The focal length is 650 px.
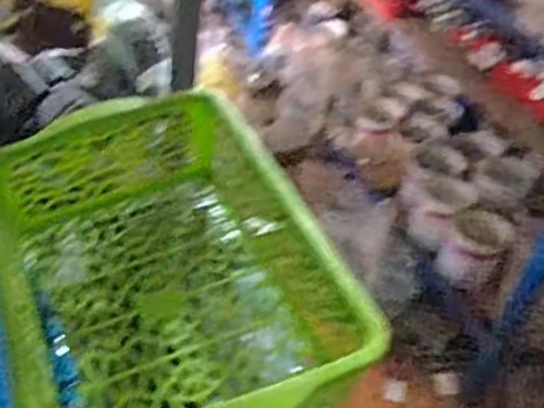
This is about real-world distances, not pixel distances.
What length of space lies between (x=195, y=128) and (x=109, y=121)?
0.261ft

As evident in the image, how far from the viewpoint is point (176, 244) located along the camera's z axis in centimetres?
55.4

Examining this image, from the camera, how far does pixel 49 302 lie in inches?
19.75

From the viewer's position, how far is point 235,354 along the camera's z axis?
486 millimetres

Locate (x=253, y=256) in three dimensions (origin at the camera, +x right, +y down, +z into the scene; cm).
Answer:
(-1.8, 4.3, 54.7)

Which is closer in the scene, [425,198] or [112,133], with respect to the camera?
[112,133]

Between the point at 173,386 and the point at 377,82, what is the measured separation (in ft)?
5.281

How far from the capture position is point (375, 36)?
6.632 feet

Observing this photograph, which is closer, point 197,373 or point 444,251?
point 197,373

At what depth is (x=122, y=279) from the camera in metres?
0.527

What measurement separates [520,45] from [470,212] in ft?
1.434

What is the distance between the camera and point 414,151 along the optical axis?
168.0 centimetres

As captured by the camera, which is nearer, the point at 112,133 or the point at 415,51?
the point at 112,133

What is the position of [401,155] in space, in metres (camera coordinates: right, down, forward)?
(0.307, -0.119, 1.699)

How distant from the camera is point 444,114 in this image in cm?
180.6

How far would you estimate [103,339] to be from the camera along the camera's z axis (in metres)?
0.486

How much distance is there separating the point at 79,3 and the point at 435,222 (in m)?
0.891

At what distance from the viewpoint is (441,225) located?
58.34 inches

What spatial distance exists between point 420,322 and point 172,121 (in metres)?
1.086

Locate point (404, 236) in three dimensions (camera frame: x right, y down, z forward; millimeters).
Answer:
(282, 72, 1533)

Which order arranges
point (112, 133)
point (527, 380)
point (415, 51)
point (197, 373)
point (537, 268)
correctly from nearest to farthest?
point (197, 373)
point (112, 133)
point (537, 268)
point (527, 380)
point (415, 51)

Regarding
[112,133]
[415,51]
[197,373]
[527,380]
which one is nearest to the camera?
[197,373]

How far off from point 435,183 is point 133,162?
3.490 ft
